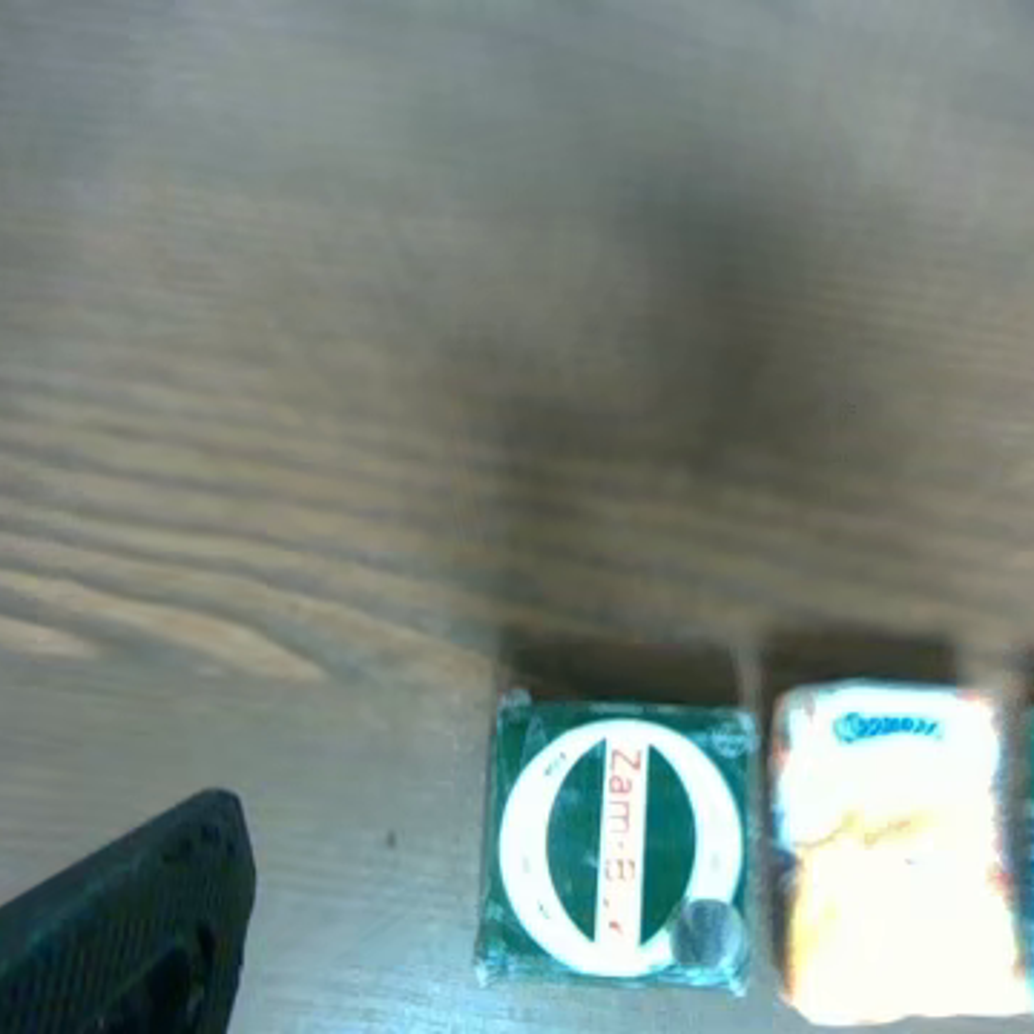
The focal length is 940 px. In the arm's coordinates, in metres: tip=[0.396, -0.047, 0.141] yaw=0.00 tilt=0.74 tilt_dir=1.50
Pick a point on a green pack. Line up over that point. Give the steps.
Green pack: pixel (618, 788)
Going straight down, the gripper lands at: (602, 813)
Offset right in the picture ≈ 0.004 m
Offset up in the picture ≈ 0.006 m
Picture right, in the arm's axes = (cos(yaw), sin(yaw)) = (cos(0.00), sin(0.00)) = (1.000, 0.000)
Picture up, in the arm's axes = (-sin(yaw), cos(yaw)) = (0.000, 1.000)
Move = offset right × picture right + offset up × picture up = 0.004 × (1.000, 0.000) + 0.006 × (0.000, 1.000) = (0.004, 0.006) m
Target = tip + move = (0.396, -0.047) + (0.004, 0.006) = (0.400, -0.041) m
Length of the move = √(0.004² + 0.006²) = 0.007 m
Lined up already (within 0.02 m)? 0.007 < 0.02, so yes
